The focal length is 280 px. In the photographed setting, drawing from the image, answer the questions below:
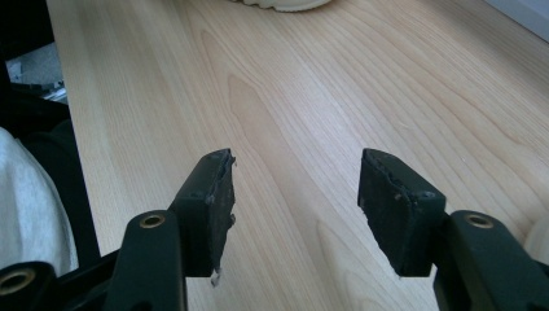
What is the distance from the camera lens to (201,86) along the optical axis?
21.8 cm

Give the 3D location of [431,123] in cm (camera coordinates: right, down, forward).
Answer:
(10.2, -2.1, 18.0)

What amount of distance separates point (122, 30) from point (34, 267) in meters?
0.261

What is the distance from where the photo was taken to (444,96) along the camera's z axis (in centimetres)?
18.7

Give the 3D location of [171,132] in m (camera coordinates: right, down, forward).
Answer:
(-0.074, -0.017, 0.205)

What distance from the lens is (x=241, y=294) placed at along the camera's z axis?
156 millimetres

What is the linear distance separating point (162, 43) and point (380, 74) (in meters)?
0.182

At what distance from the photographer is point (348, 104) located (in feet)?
0.637

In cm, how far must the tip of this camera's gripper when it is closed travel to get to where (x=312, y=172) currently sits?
6.8

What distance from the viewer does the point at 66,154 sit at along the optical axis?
0.232 metres

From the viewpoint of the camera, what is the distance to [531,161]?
16.3 centimetres

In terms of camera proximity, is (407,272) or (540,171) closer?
(407,272)

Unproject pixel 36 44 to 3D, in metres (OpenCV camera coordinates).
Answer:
(-0.998, -0.471, 1.179)

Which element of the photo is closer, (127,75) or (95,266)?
(95,266)

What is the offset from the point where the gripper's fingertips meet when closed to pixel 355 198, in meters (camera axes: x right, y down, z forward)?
(0.040, 0.017, 0.055)

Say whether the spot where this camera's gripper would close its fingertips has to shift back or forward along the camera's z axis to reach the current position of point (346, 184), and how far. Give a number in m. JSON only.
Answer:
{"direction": "forward", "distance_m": 0.060}

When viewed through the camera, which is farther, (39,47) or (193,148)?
(39,47)

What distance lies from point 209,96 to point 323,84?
85mm

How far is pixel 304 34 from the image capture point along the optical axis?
0.225 metres

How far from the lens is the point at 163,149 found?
200mm

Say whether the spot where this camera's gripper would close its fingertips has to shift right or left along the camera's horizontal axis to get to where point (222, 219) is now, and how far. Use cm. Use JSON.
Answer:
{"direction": "left", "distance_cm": 2.4}

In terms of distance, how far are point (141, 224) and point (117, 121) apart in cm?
18.0

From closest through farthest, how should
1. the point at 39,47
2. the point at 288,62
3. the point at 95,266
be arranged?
the point at 95,266, the point at 288,62, the point at 39,47

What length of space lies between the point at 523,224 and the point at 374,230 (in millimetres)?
118

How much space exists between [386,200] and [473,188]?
0.366 feet

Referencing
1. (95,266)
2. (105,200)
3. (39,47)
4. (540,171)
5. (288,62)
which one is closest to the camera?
(95,266)

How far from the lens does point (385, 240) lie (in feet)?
0.282
